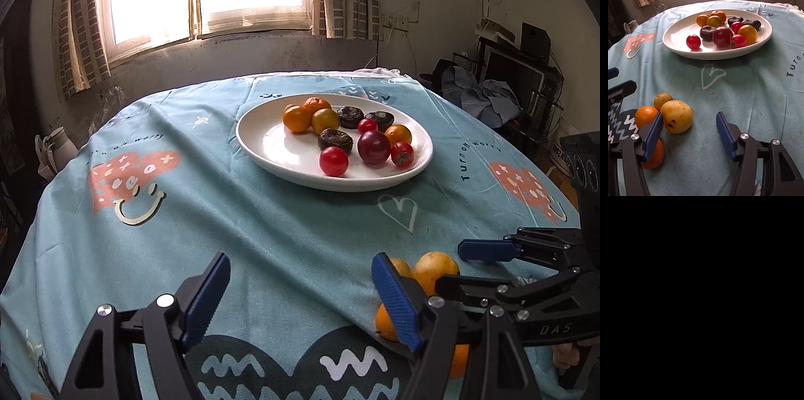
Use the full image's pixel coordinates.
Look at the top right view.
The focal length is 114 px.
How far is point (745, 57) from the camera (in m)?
0.171
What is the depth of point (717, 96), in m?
0.145
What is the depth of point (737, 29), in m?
0.208
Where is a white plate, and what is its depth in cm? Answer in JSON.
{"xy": [677, 37], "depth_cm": 26.9}
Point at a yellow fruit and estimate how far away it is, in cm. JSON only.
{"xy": [677, 118], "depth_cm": 11.1}
